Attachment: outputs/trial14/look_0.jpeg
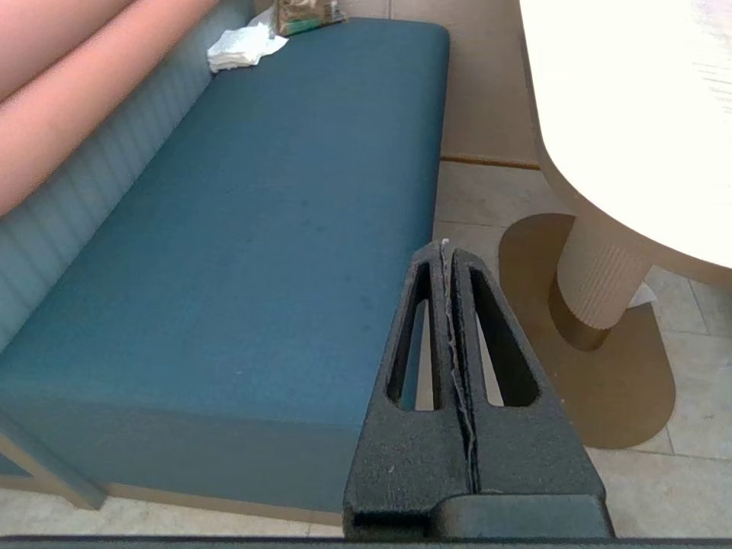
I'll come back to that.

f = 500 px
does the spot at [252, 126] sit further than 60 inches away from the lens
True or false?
False.
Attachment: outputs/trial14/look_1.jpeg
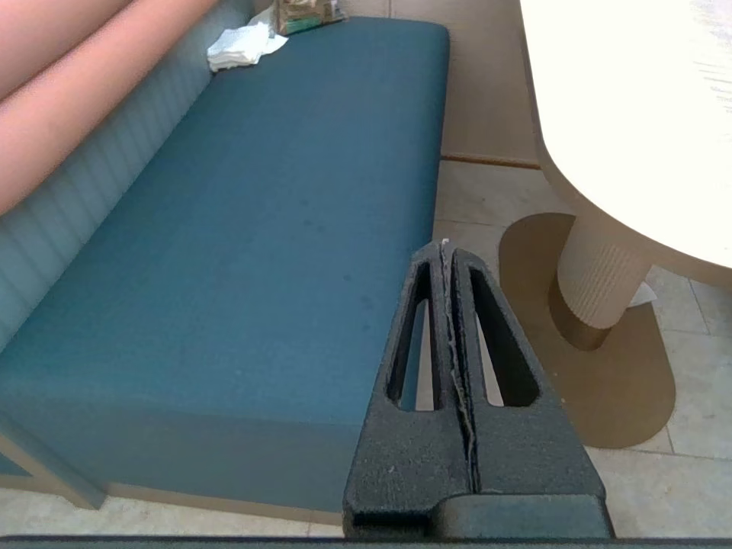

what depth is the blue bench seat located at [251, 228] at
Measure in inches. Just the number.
32.0
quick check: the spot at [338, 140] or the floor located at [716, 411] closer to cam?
spot at [338, 140]
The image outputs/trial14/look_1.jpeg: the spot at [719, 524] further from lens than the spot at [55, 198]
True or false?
True.
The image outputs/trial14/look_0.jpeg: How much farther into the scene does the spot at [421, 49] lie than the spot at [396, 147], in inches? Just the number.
12.9
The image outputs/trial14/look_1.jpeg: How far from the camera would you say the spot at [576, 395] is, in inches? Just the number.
46.0
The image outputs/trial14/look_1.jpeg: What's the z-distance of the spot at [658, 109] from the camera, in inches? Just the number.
18.6
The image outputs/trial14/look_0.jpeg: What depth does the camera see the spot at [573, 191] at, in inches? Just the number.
15.0
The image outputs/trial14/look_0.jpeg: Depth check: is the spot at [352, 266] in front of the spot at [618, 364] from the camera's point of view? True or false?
True.
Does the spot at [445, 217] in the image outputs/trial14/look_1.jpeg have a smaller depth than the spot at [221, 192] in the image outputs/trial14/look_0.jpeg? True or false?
False.
